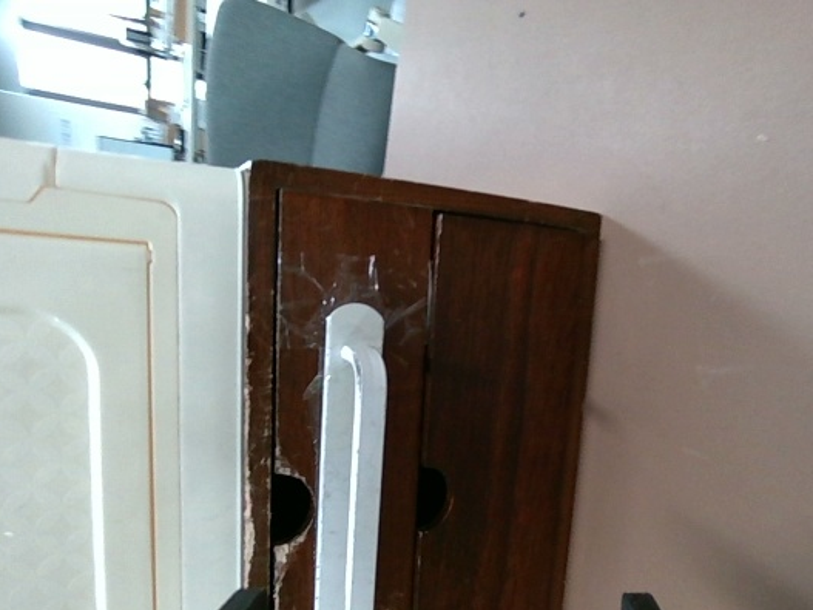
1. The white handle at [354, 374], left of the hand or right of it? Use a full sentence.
To line up with the white handle at [354, 374], the gripper must shift left.
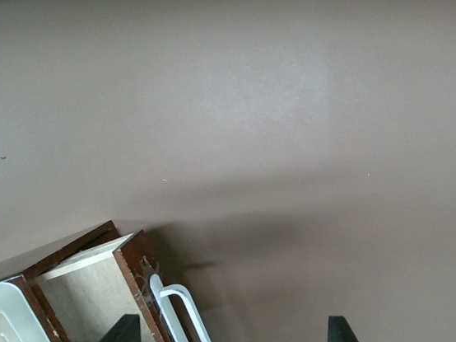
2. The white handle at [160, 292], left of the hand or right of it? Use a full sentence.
To line up with the white handle at [160, 292], the gripper must shift left.
